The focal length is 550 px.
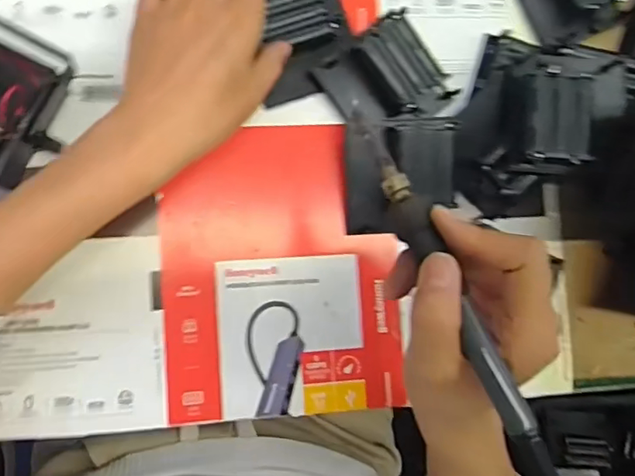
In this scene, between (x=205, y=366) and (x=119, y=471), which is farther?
(x=119, y=471)

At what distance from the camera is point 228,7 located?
296 millimetres

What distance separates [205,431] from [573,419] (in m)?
0.728

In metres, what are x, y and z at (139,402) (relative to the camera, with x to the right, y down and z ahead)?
(-0.119, 0.109, 0.351)

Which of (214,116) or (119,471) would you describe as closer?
(214,116)

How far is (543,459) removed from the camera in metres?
0.255

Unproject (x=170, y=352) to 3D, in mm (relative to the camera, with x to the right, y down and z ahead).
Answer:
(-100, 77, 359)

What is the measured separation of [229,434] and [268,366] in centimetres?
8.8

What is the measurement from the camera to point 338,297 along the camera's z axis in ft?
1.292

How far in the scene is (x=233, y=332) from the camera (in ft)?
1.219

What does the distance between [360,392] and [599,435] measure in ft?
2.208

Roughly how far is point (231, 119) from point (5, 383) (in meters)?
0.224

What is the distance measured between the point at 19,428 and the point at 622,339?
1.430 ft

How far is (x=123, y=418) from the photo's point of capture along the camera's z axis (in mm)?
348

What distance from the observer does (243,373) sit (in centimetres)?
37.1

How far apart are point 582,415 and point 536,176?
2.221 ft

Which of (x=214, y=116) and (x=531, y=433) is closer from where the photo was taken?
(x=531, y=433)

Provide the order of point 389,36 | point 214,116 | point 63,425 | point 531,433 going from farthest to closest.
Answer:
point 389,36 → point 63,425 → point 214,116 → point 531,433

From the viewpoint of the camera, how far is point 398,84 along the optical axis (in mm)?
387

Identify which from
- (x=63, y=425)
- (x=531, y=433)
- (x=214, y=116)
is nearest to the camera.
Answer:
(x=531, y=433)

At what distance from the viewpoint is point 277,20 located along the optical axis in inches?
14.58

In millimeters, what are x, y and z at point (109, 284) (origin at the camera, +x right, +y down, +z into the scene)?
(-140, 31, 351)

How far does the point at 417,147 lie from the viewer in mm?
386
